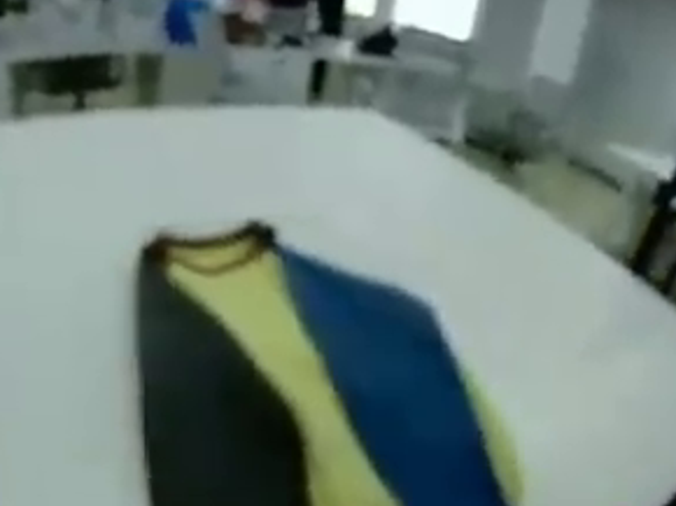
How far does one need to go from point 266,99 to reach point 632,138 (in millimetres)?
3691

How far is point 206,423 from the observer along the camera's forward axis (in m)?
0.33

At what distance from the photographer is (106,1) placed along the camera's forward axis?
202.0 centimetres

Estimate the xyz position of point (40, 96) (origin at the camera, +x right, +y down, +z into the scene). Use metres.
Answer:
(-1.903, -1.083, 2.711)

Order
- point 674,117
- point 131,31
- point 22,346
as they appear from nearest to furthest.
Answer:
point 22,346 < point 131,31 < point 674,117

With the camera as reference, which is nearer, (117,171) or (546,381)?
(546,381)

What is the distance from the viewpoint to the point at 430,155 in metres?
1.12

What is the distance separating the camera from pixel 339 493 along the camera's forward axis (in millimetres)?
311

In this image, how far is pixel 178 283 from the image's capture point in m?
0.47

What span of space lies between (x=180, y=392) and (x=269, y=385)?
0.225ft

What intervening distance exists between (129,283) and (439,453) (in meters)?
0.35

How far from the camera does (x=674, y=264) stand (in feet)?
5.57

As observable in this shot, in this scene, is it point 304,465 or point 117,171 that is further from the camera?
point 117,171

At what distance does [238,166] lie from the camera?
83.3 cm

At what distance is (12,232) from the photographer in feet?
1.76

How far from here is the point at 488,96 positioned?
3400 millimetres

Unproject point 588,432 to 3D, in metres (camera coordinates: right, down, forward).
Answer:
(0.249, 0.168, 0.419)

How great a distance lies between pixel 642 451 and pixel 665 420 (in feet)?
0.26

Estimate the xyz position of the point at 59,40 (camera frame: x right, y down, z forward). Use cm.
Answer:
(-129.5, -105.9, 194.6)

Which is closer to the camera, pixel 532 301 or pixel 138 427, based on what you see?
pixel 138 427

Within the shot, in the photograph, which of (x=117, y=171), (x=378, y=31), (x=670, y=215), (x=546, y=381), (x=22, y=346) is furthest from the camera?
(x=378, y=31)

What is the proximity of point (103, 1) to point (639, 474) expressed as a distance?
8.551 ft

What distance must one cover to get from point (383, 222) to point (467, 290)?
0.18 meters
